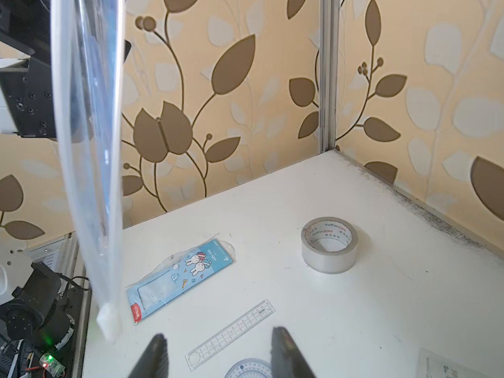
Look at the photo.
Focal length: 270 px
closer: the blue cartoon card or the ruler at (261, 311) = ruler
real length of the blue cartoon card (inches) = 9
